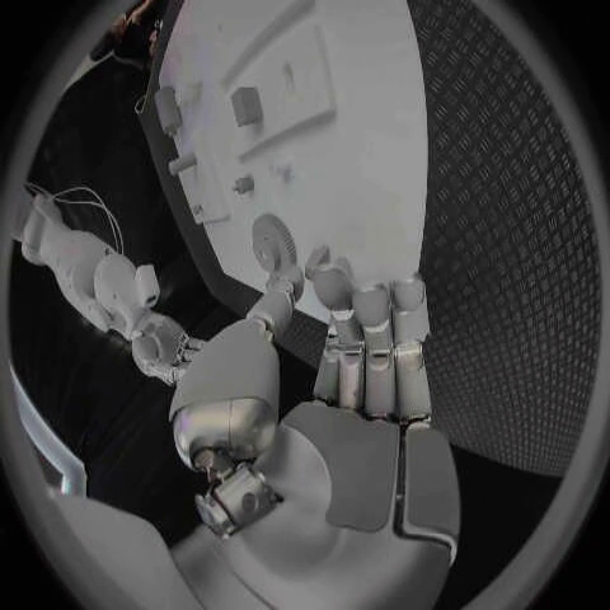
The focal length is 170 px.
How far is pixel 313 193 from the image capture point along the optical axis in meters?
0.13

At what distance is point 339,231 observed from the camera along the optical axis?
132 mm

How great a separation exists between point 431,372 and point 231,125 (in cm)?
28.0

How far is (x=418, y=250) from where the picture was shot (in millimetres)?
97

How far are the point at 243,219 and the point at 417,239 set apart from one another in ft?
0.65

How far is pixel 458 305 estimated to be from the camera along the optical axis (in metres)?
0.10

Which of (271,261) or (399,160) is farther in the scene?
(271,261)

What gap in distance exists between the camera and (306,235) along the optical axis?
0.16m

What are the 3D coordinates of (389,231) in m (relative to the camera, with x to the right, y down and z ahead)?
(0.054, -0.039, 0.104)

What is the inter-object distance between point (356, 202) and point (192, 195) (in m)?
0.29

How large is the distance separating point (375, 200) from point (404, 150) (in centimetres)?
3.2

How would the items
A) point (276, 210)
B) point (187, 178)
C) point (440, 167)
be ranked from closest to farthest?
point (440, 167)
point (276, 210)
point (187, 178)

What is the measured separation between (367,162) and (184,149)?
0.30 meters

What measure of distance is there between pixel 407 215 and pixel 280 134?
0.10 metres

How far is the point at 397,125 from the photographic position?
0.07 meters

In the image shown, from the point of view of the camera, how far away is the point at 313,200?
0.13 metres

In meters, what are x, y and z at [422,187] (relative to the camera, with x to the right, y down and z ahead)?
(0.064, -0.053, 0.076)

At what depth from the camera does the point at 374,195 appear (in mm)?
97

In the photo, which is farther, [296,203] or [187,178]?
[187,178]

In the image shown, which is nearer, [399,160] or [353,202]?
[399,160]

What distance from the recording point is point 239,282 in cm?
35.6

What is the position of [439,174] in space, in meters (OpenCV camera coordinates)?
(0.072, -0.057, 0.068)

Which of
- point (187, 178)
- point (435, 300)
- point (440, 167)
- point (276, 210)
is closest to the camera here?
point (440, 167)
